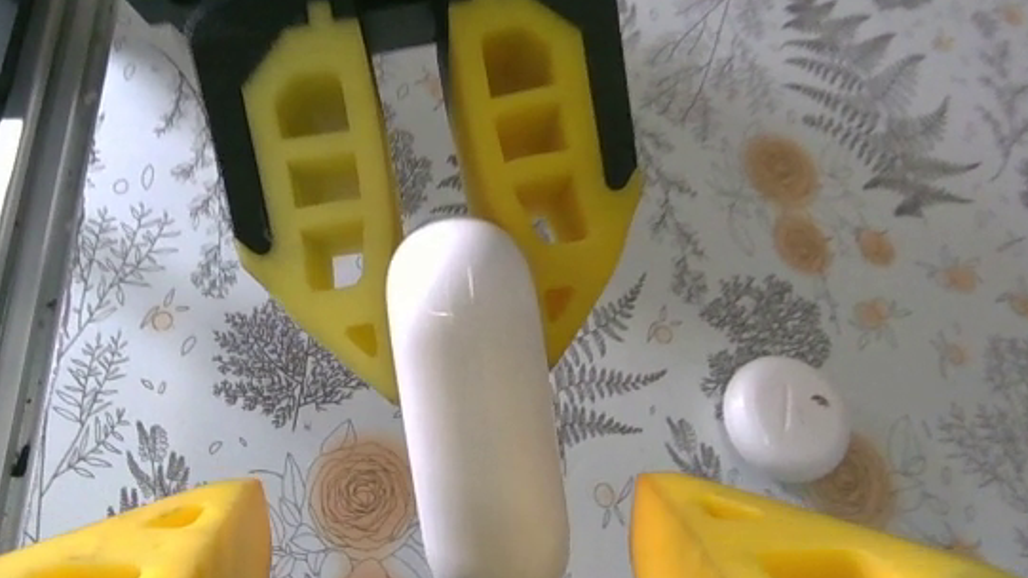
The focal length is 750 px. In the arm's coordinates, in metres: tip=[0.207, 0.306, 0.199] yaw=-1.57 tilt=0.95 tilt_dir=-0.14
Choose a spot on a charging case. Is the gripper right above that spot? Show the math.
Charging case: at (475, 421)
Spot straight below the gripper: (446, 516)
Error right in the image ≈ 0.003 m
Error up in the image ≈ 0.011 m
Image right, in the arm's axes = (cos(yaw), sin(yaw)) = (cos(-1.57), sin(-1.57)) = (0.001, -1.000)
Image up, in the arm's axes = (-sin(yaw), cos(yaw)) = (1.000, 0.001)
Move = error right × image right + error up × image up = 0.003 × (0.001, -1.000) + 0.011 × (1.000, 0.001) = (0.011, -0.003) m
Target = tip + move = (0.207, 0.306) + (0.011, -0.003) = (0.218, 0.303) m
Length of the move = √(0.011² + (-0.003)²) = 0.011 m
Lined up (within 0.02 m)? 0.011 < 0.02, so yes
